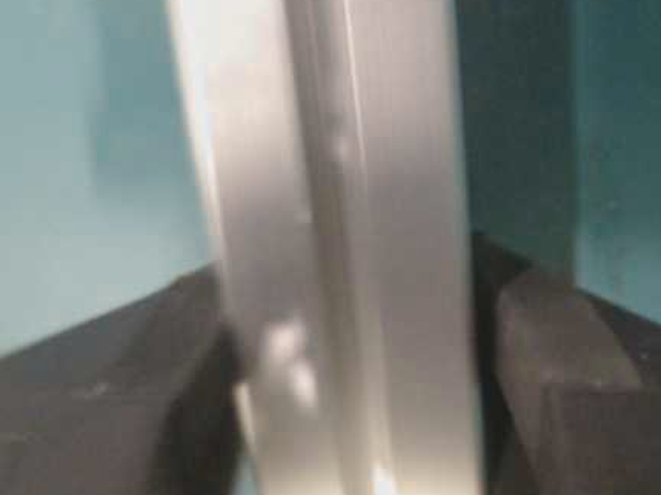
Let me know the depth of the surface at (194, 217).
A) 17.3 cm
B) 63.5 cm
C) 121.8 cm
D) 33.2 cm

A

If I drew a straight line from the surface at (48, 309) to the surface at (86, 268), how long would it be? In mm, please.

11 mm

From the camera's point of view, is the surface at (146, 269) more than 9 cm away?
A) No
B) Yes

B

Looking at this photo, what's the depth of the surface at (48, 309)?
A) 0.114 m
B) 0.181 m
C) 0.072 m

B

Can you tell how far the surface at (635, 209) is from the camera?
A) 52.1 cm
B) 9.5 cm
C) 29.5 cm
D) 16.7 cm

D

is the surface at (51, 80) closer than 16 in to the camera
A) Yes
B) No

A

